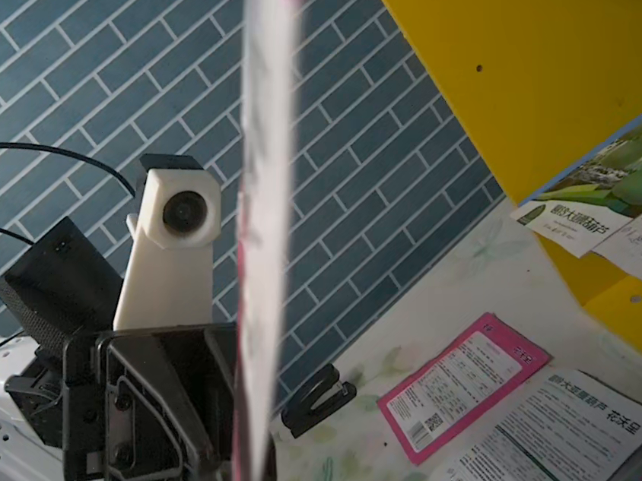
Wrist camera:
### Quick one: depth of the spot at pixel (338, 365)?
0.795 metres

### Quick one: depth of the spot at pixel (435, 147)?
0.909 metres

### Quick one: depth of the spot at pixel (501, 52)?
0.508 metres

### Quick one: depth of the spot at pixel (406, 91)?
0.877 metres

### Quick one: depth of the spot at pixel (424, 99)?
0.890 metres

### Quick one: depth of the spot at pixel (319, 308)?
0.873 metres

